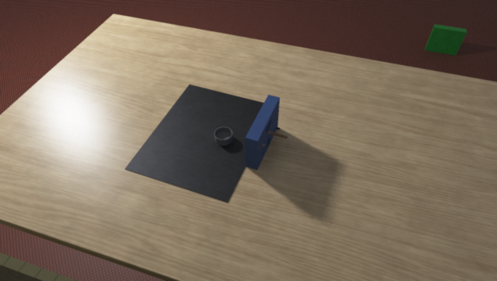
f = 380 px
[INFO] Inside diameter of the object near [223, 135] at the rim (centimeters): 4.9 cm
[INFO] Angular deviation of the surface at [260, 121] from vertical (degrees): 90 degrees
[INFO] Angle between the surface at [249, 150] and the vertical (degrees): 0 degrees
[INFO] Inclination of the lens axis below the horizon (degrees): 48 degrees
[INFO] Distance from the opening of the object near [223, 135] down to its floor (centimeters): 1.9 cm
